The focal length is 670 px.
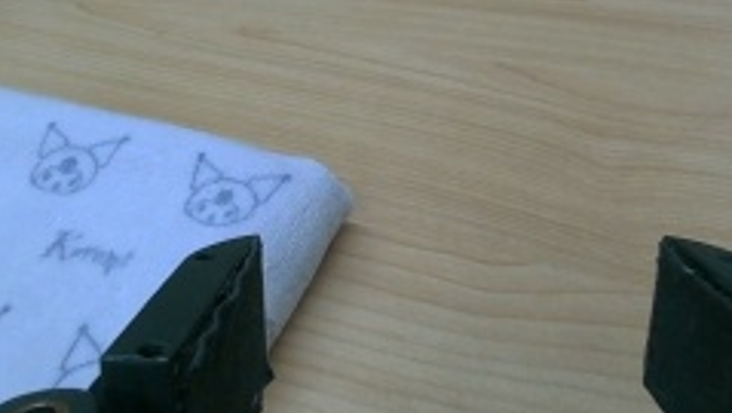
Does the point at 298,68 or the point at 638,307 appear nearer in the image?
the point at 638,307

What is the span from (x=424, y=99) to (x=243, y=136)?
2.70 inches

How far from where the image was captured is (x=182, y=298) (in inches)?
3.14

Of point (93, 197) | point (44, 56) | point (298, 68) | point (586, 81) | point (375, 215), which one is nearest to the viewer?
point (93, 197)

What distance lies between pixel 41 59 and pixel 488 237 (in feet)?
0.71

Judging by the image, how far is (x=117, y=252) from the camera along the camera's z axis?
0.18m

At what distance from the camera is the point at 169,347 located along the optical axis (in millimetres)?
69

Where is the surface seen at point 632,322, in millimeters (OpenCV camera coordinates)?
(73, 32, 176)

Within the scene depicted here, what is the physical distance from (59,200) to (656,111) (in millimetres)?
198

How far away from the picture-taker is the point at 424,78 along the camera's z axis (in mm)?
261

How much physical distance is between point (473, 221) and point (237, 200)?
0.07 m

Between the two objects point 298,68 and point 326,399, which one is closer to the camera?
point 326,399

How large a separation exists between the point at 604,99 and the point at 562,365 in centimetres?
11.4

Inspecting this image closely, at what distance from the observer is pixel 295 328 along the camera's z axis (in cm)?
18.7

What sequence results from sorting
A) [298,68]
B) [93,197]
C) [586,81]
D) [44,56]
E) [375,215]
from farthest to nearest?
[44,56] > [298,68] > [586,81] > [375,215] > [93,197]

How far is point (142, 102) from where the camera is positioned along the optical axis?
0.27 meters

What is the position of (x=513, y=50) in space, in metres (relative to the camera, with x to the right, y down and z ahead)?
(0.059, -0.063, 0.268)

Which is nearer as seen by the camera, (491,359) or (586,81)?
(491,359)

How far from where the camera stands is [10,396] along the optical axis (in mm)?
152

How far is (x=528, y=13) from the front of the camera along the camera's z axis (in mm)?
285

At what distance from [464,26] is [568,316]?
0.493 ft

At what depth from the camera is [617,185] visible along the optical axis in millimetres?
211

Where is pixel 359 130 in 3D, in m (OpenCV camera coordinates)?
(-0.002, -0.028, 0.244)
